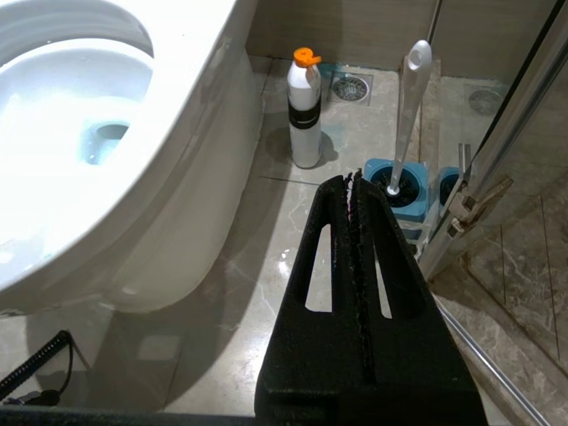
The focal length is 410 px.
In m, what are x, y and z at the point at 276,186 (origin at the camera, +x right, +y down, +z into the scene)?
(-0.014, -0.056, 0.864)

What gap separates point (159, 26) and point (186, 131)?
0.143m

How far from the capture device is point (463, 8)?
801mm

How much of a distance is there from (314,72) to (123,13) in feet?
0.971

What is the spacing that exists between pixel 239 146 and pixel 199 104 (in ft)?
1.132

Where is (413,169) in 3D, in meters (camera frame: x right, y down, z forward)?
(0.208, -0.070, 0.646)

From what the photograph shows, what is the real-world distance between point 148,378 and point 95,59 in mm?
508

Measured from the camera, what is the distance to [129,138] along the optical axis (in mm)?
416

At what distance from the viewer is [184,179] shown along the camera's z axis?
1.764 feet

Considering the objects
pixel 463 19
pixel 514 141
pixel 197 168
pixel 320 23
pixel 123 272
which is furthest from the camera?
pixel 320 23

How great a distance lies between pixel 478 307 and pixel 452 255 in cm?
14.5

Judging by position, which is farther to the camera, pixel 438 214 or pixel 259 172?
pixel 259 172

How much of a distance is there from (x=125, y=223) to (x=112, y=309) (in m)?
0.408

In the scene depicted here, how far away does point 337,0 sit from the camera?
2.890 ft

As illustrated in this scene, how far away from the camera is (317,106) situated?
0.735 m

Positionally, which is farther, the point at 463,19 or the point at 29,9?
the point at 463,19

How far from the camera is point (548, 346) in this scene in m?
0.659

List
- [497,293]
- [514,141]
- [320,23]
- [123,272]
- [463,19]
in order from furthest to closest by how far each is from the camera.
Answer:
1. [320,23]
2. [463,19]
3. [497,293]
4. [123,272]
5. [514,141]

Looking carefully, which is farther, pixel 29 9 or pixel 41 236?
pixel 29 9

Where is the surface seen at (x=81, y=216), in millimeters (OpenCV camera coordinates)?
(-178, 3, 370)

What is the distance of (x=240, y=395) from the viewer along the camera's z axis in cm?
67.6

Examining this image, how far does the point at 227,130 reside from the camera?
2.437 ft

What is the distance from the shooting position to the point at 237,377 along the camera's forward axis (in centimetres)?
68.9
